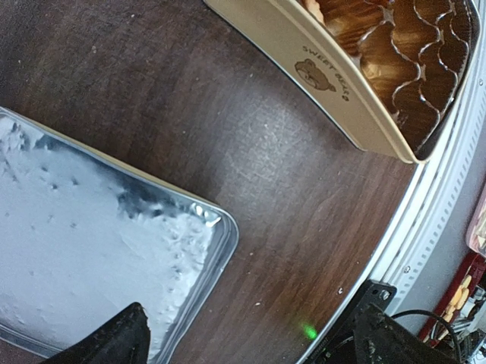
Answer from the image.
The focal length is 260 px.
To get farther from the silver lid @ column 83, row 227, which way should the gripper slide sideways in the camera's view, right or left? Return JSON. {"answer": "right"}
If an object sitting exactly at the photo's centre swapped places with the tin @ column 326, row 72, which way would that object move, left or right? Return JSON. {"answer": "right"}
